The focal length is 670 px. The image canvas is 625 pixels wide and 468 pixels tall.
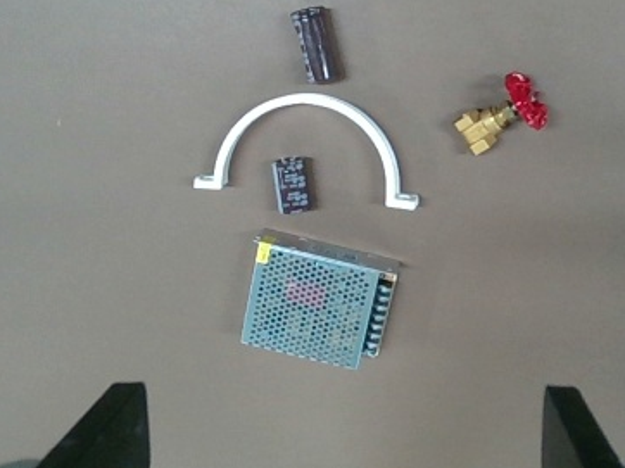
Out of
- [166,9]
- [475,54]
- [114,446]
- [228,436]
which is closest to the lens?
[114,446]

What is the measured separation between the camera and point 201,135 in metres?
0.62

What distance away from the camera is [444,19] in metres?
0.55

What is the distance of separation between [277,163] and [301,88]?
6.9cm

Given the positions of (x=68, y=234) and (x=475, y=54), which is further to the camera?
(x=68, y=234)

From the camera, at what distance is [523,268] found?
0.60 metres

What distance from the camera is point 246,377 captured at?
679 millimetres

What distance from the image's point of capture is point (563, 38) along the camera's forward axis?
53.5 cm

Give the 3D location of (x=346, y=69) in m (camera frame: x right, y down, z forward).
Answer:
(0.029, -0.144, 0.576)

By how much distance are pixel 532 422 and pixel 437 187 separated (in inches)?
9.77

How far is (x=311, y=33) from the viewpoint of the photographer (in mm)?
549

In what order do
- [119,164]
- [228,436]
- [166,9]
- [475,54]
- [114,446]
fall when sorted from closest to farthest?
[114,446] < [475,54] < [166,9] < [119,164] < [228,436]

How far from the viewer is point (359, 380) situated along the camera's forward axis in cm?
65.9

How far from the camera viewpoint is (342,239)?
2.039ft

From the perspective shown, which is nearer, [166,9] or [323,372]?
[166,9]

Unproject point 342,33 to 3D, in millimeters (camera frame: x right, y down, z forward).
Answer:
(26, -173, 568)

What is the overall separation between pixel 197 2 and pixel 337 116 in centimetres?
15.7

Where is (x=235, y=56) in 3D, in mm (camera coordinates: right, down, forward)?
(-67, -157, 590)

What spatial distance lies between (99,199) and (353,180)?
0.790 feet

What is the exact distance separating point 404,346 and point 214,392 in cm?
19.5

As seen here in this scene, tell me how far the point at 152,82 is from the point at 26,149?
14.0 centimetres

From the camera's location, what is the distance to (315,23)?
0.55 meters

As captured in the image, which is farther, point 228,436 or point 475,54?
point 228,436
